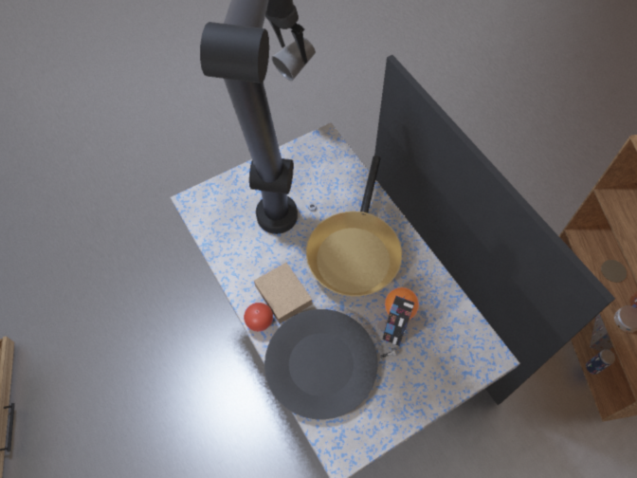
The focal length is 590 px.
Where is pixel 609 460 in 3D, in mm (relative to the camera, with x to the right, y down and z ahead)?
(1004, 763, 1992)

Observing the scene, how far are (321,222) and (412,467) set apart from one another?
3.296ft

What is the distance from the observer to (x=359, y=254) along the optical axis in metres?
1.499

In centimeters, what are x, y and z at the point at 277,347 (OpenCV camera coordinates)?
(-9.6, 25.3, 136.9)

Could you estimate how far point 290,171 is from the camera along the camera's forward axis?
1.376 meters

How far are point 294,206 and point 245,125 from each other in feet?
1.500

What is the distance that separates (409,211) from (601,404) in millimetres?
993

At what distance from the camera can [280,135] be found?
2693 millimetres

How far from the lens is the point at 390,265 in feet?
4.857

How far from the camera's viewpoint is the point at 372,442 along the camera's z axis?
1277 millimetres

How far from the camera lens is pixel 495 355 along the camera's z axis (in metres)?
1.370

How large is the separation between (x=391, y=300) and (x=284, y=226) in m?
0.342

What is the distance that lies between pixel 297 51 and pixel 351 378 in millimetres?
800

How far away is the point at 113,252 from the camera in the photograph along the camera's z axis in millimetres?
2400

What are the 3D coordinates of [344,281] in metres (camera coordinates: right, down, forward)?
(0.065, 0.105, 1.462)

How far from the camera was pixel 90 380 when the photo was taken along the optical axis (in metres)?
2.144

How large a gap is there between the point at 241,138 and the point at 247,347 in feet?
3.257

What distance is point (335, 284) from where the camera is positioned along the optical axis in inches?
57.43
